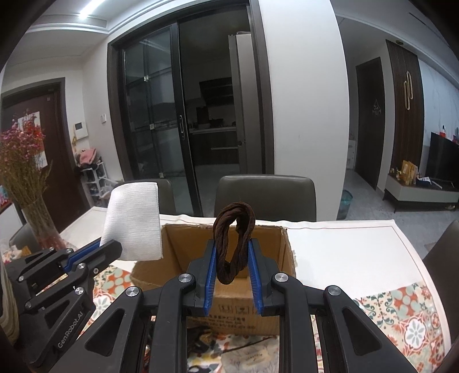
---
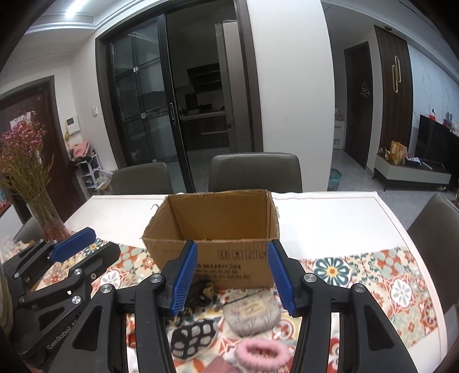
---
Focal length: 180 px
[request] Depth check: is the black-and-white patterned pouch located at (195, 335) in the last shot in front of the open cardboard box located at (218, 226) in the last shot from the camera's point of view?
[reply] Yes.
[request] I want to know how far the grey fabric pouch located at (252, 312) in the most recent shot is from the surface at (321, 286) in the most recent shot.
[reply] About 26.1 centimeters.
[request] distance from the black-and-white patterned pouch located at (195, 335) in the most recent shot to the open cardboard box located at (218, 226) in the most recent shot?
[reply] About 26.0 centimeters.
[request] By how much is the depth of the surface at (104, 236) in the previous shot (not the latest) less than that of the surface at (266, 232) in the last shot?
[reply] 29.2 centimeters.
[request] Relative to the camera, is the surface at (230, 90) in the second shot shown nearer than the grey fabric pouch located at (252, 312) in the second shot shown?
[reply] No.
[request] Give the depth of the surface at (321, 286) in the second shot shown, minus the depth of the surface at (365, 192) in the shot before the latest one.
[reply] -202.0 centimeters.
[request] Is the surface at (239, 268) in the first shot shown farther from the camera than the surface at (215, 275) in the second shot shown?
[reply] No.
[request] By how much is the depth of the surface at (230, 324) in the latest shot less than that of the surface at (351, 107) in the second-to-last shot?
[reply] 227.9 centimeters.
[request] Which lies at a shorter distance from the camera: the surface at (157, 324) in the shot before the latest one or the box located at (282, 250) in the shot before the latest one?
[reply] The surface at (157, 324) in the shot before the latest one.
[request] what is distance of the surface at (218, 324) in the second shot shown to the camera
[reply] About 27.1 centimeters.
